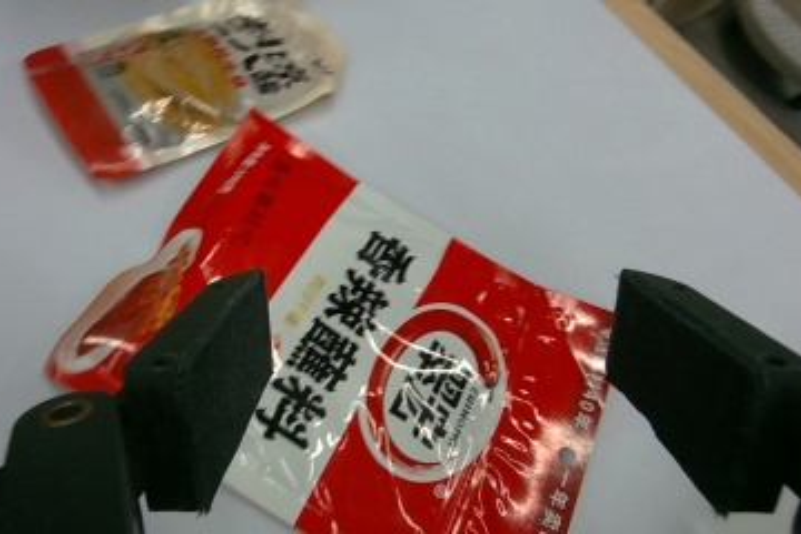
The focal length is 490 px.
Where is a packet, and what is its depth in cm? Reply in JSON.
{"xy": [150, 87], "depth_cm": 24.3}
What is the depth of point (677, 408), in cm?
8.1
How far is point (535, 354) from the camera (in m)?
0.240
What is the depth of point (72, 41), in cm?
25.9
